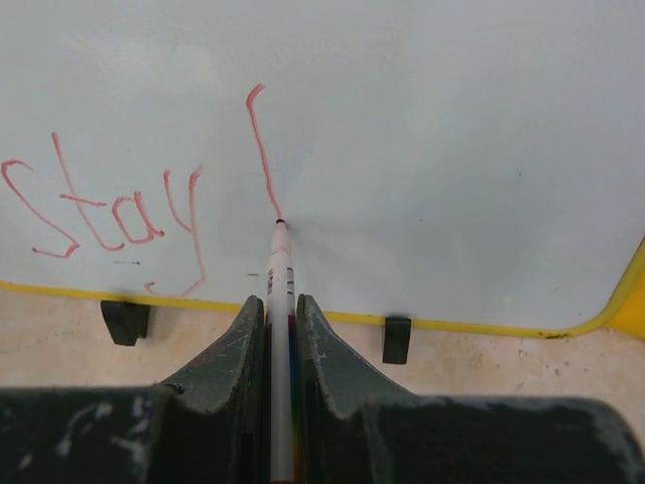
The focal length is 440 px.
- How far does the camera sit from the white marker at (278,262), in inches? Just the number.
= 6.5
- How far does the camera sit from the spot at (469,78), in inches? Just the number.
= 6.2
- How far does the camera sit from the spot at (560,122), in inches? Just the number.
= 6.4
